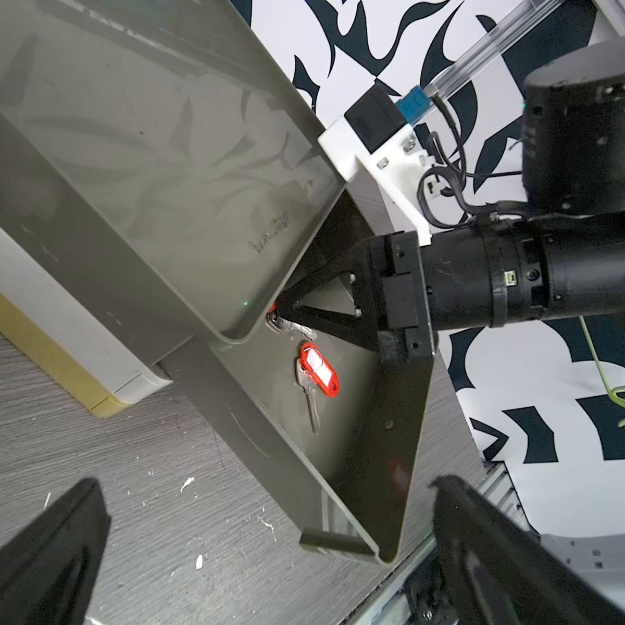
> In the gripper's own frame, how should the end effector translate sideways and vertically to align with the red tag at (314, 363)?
Right: 39 mm, then down: 73 mm.
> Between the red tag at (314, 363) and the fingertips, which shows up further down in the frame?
The fingertips.
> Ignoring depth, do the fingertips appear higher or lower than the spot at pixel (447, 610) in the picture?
Higher.
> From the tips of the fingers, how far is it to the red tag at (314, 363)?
178 mm.
